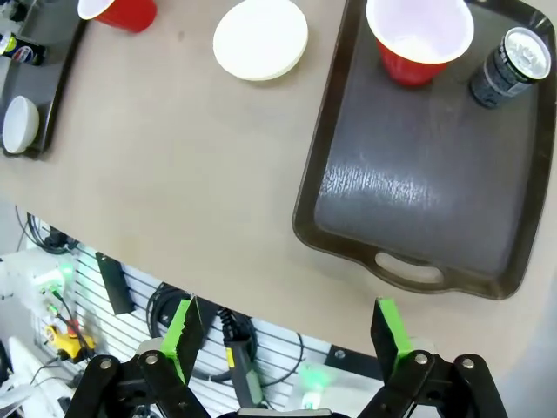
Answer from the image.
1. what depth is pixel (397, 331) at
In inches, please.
4.3 inches.
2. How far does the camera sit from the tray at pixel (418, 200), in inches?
13.5 inches.
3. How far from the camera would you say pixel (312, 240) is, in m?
0.356 metres.
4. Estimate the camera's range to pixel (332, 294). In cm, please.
37.6 centimetres.
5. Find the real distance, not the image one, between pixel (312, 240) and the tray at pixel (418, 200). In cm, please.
13.3 centimetres.
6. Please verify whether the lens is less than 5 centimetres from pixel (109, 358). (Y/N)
N.
